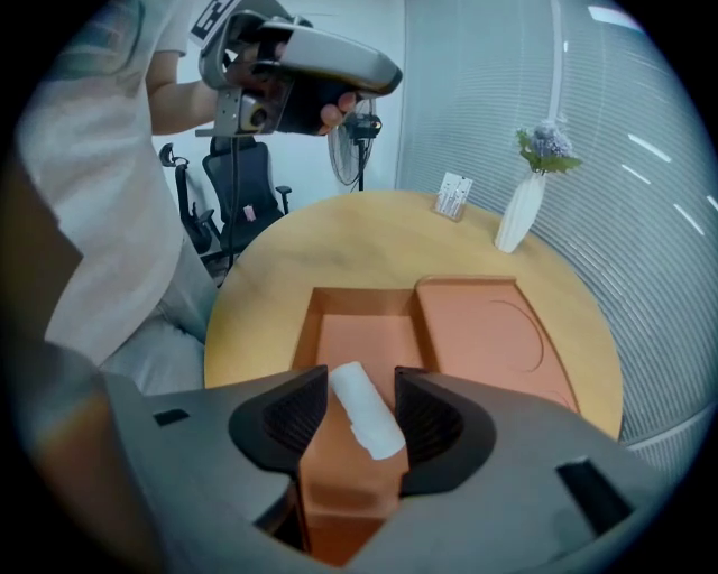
[request] what depth is the surface at <419, 264> at
Tell me briefly.
[reply] About 31.9 cm from the camera.
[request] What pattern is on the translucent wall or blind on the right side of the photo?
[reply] Thin horizontal stripes
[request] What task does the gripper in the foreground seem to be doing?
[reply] Moving a white cylindrical object
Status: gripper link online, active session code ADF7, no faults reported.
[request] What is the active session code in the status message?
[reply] The active session code is ADF7.
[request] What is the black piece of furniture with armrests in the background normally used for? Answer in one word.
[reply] Sitting
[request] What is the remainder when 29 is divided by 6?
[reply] The remainder is 5
[request] What distance separates the box seen at <305, 331> from the camera? Tell me briefly.
[reply] Depth: 15.9 cm.
[request] Give me the range from the camera to the white roll seen at <364, 413>. Tell me briefly.
[reply] Close to 12.1 cm.
